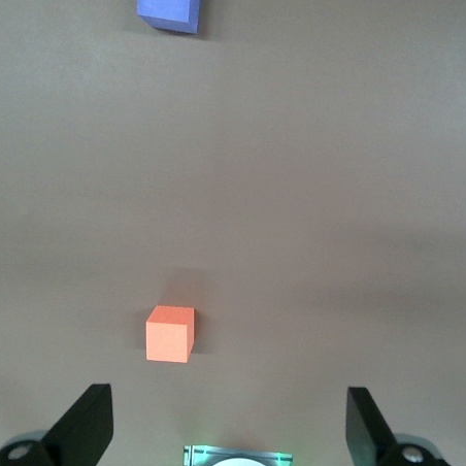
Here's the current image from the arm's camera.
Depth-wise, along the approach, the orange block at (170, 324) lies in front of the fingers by 0.411 m.
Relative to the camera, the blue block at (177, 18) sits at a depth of 0.455 m.
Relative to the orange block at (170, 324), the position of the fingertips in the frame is lower.
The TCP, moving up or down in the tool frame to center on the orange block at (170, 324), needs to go 0.098 m down.
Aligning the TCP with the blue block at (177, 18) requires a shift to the left.
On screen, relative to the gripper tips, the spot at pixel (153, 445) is lower.
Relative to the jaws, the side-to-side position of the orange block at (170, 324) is 0.115 m left.
